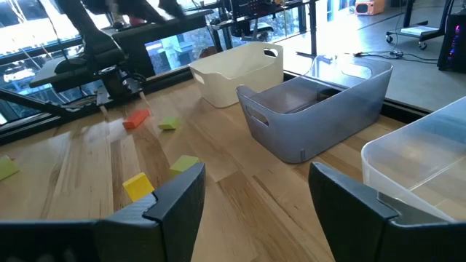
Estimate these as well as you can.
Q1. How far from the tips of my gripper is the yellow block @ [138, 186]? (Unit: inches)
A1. ~9.7 in.

